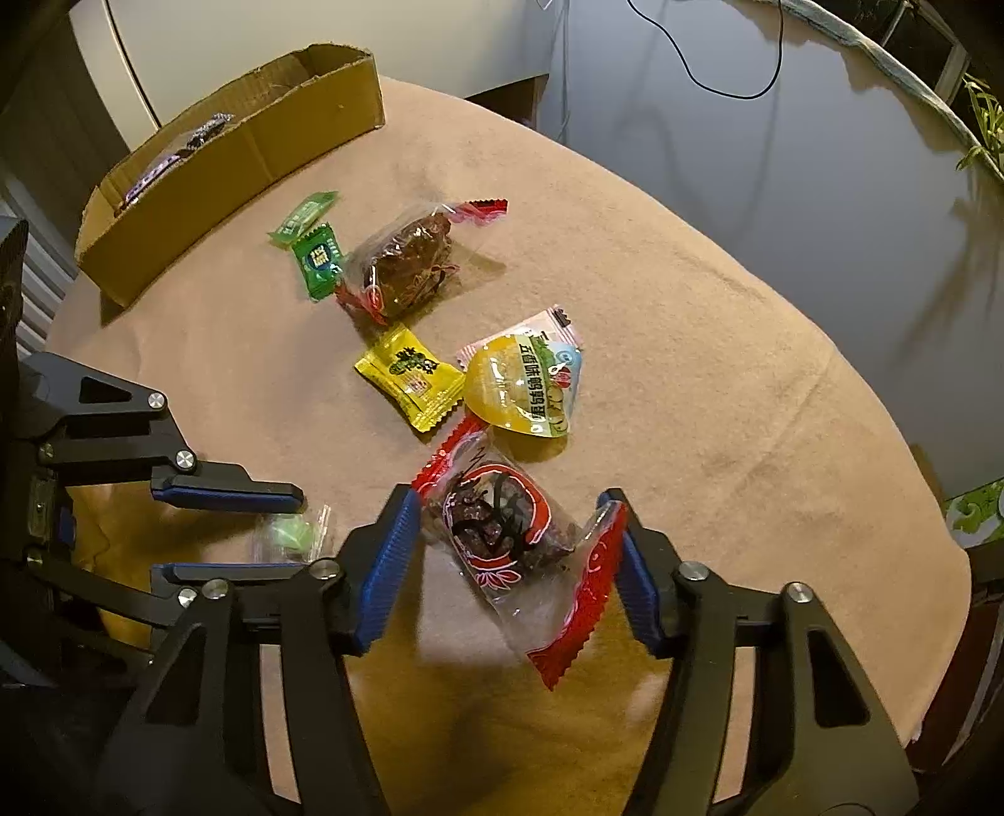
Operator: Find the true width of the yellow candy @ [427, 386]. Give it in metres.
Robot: About 0.022 m
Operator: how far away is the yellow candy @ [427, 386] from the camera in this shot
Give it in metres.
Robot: About 0.143 m
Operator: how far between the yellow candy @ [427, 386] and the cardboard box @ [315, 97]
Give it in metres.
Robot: About 0.217 m
